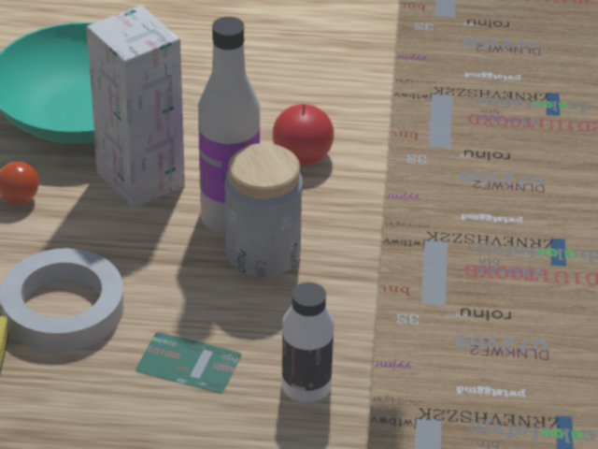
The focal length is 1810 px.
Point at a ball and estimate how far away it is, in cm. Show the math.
Position in the image: (18, 182)
Edges: (19, 162), (19, 203)
Size in the image = 203 - 162 = 41 px
Real size ≈ 4.1 cm
Depth = focal length × real size / size in the image = 1810 × 4.1 / 41 = 181.0 cm
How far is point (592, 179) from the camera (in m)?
3.028
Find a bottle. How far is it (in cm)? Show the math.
Position in the image: (224, 118)
Edges: (198, 124), (260, 124)
Size in the image = 260 - 198 = 62 px
Real size ≈ 5.9 cm
Depth = focal length × real size / size in the image = 1810 × 5.9 / 62 = 172.2 cm
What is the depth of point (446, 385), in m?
2.667
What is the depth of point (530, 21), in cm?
336.6
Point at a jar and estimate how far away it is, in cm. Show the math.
Position in the image: (263, 210)
Edges: (263, 143), (263, 276)
Size in the image = 276 - 143 = 133 px
Real size ≈ 12.9 cm
Depth = focal length × real size / size in the image = 1810 × 12.9 / 133 = 175.6 cm
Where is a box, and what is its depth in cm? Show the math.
Position in the image: (136, 105)
Edges: (131, 8), (145, 202)
Size in the image = √((145 - 131)² + (202 - 8)²) = 195 px
Real size ≈ 20.0 cm
Depth = focal length × real size / size in the image = 1810 × 20.0 / 195 = 185.6 cm
